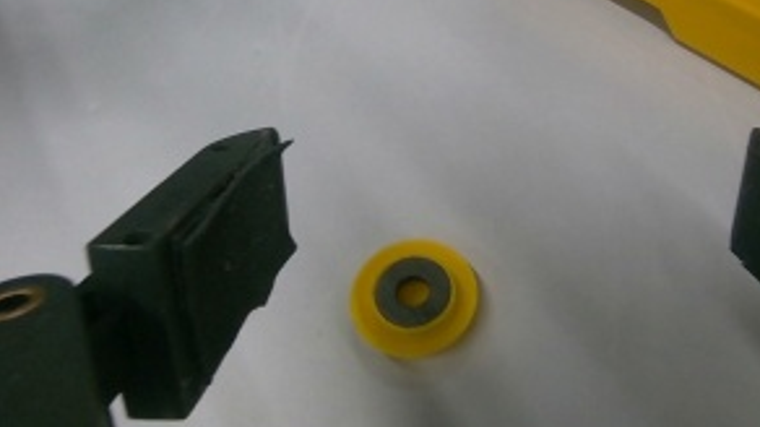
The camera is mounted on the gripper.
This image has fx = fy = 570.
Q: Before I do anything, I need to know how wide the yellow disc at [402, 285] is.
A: 2.9 centimetres
